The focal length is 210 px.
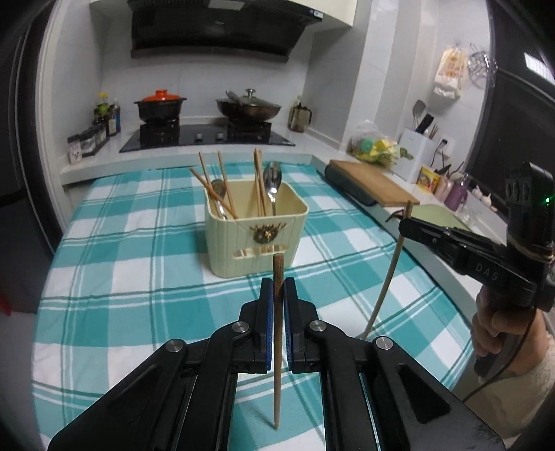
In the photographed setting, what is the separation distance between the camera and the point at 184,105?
100.0 centimetres

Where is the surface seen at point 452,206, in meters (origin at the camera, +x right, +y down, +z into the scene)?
(0.807, -0.106, 0.728)

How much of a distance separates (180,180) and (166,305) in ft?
1.438

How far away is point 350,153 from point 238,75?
0.788 m

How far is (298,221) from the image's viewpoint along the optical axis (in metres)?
0.341

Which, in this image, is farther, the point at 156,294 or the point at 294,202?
the point at 294,202

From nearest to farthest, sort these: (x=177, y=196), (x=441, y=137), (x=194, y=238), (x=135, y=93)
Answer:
(x=194, y=238) → (x=177, y=196) → (x=441, y=137) → (x=135, y=93)

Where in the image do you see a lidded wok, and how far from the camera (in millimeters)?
[248,106], 794 millimeters

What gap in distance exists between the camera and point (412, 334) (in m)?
0.309

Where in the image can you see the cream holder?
[255, 239]

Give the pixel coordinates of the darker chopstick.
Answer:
[276,347]

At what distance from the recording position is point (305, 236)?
19.38 inches

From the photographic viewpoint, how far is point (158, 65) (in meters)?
0.774

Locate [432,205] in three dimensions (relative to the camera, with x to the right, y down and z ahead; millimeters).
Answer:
(602, -92, 658)

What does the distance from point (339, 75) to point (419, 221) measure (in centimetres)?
109.2

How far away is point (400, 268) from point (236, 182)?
0.425m

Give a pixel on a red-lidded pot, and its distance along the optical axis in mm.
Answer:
[160, 104], 682 mm

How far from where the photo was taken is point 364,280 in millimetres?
411

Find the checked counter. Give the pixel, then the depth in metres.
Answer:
(139, 278), 0.317 metres

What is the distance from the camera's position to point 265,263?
373 millimetres

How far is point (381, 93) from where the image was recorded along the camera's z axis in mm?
864

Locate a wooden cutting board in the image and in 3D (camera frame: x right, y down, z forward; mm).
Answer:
(373,180), at (342, -172, 683)

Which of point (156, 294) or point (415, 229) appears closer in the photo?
point (415, 229)
